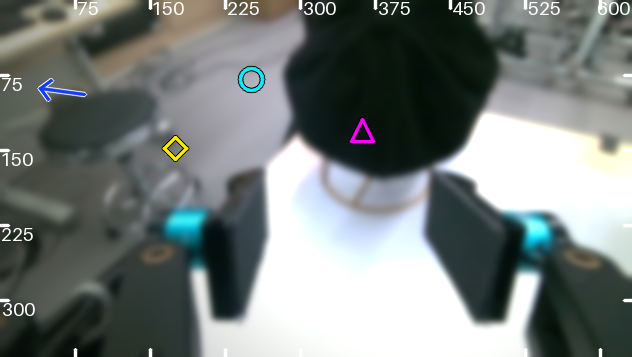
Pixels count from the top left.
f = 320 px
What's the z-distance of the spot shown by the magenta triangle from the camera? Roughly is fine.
30 centimetres from the camera.

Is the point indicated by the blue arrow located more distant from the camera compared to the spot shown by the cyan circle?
no

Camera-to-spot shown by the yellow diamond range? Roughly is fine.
The spot shown by the yellow diamond sits about 156 centimetres away.

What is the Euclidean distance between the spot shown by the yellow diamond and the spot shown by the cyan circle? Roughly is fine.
The distance is about 70 centimetres.

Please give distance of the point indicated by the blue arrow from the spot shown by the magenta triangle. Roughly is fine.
Somewhere around 166 centimetres.

